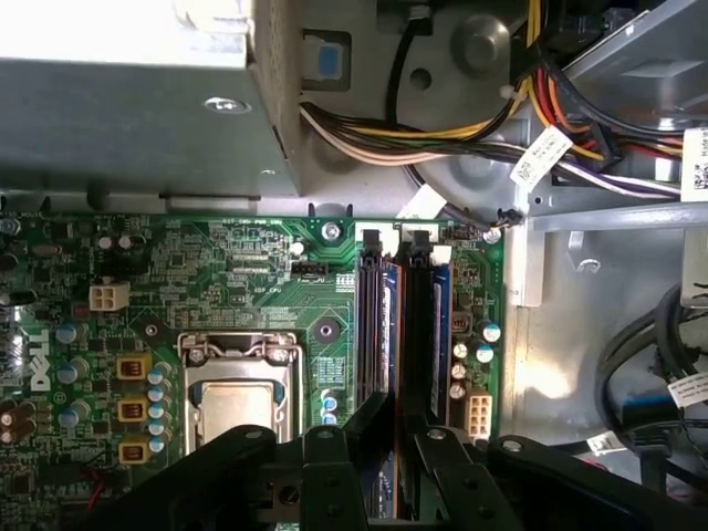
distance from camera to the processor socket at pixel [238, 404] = 0.19 m
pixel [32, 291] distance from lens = 0.18 m
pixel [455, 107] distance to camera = 0.20 m
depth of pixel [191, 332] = 0.19 m
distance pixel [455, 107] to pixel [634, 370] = 0.16 m
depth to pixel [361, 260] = 0.17 m
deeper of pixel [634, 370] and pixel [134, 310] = Pixel [634, 370]
